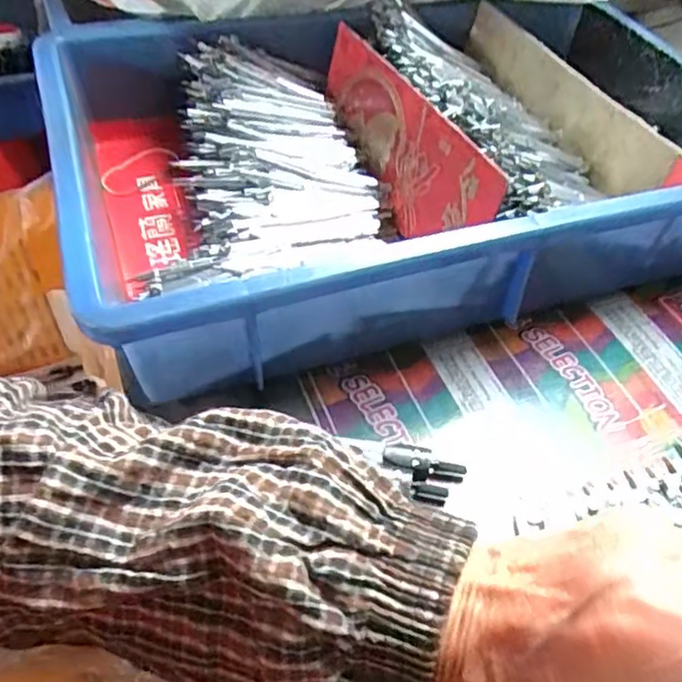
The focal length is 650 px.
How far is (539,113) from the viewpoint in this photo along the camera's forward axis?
0.463m

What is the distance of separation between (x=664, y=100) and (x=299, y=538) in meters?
0.447

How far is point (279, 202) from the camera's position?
0.416 metres

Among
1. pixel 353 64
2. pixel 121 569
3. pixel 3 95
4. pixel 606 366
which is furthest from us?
pixel 3 95

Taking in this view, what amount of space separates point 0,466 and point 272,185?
0.250 metres

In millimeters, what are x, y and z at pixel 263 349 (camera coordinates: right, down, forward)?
(-37, 5, 326)

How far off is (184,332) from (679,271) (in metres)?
0.322

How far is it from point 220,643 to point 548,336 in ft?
0.838

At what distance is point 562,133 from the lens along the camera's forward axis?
436mm

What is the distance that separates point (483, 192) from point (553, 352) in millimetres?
100

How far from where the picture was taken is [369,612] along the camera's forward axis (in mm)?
191

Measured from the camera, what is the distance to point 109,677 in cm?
60.6

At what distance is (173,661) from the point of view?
0.216 m

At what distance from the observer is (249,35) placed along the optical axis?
478 millimetres

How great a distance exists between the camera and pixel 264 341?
320 mm

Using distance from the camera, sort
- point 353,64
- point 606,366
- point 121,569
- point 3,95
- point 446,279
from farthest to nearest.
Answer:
1. point 3,95
2. point 353,64
3. point 606,366
4. point 446,279
5. point 121,569

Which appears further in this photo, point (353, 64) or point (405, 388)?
point (353, 64)

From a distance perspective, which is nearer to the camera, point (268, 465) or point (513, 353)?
point (268, 465)

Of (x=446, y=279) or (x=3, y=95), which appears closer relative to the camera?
(x=446, y=279)

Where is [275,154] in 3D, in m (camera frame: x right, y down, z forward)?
(-0.041, -0.121, 0.440)

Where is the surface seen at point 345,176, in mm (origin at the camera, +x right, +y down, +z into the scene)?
(5, -109, 445)

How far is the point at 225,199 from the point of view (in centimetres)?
41.9

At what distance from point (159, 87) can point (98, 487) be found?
1.157 feet
